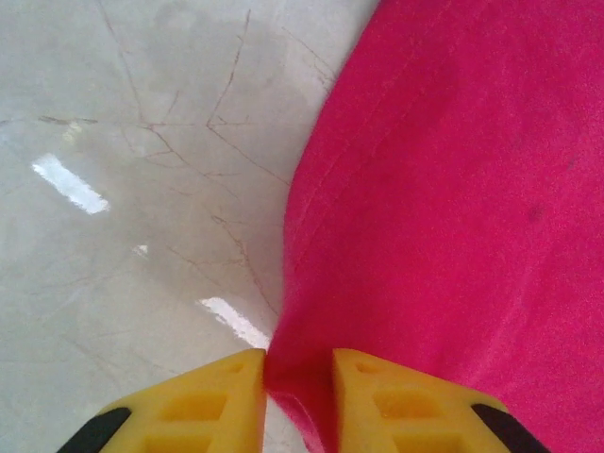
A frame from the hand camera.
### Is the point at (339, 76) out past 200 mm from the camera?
No

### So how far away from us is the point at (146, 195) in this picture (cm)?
I'd say 9.3 cm.

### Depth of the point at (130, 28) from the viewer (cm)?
Around 7.9 cm.

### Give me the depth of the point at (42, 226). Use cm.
Approximately 9.1 cm.

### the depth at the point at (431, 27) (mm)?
It's about 91 mm away.

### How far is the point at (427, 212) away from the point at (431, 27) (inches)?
About 1.9 in apart.

